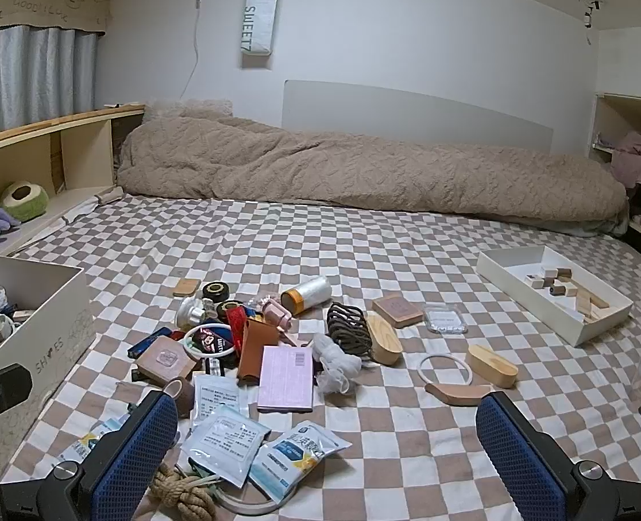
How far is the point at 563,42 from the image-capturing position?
1.089 metres

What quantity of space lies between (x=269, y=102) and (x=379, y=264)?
2.949 feet

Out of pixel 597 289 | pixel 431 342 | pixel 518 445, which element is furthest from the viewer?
pixel 597 289

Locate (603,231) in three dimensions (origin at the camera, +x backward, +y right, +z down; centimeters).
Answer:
(-103.8, 107.6, -14.1)

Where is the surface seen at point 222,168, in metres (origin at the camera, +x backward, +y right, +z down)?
(-1.113, -0.321, -0.306)

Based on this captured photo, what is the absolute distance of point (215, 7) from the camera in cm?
113.2

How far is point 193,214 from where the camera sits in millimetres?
978

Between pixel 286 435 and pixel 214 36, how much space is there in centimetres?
144.7

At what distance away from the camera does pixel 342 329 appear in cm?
44.9

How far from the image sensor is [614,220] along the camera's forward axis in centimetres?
101.2

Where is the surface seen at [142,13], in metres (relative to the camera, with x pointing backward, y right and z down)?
(-1.124, -0.773, -1.099)

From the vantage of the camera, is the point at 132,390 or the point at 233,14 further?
the point at 233,14

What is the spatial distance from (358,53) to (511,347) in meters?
1.192

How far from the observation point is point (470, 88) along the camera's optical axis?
1.235m

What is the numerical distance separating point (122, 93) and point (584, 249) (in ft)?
6.248

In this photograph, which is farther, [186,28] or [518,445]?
[186,28]

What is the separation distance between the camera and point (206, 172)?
1093mm

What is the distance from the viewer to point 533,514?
0.195ft

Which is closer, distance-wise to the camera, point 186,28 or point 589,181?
point 589,181

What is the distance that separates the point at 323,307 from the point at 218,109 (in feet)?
3.298

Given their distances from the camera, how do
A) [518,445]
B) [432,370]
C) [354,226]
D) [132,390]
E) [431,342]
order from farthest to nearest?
1. [354,226]
2. [431,342]
3. [432,370]
4. [132,390]
5. [518,445]

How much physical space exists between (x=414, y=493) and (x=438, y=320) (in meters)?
0.344

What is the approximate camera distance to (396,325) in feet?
1.832
